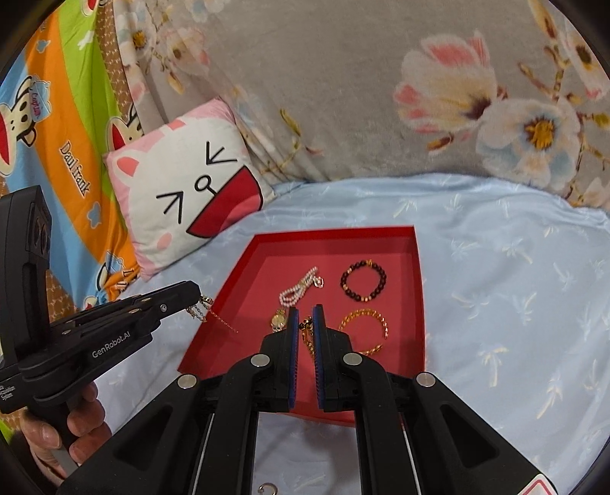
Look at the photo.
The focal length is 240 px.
the spot at (334,237) observed depth (centimeters) ... 33.6
the spot at (459,235) distance to camera (centimeters) ... 29.7
Euclidean distance the spot at (467,146) to the spot at (459,235) (centimeters) ... 16.7
the spot at (359,241) range from camera (centimeters) ... 32.8
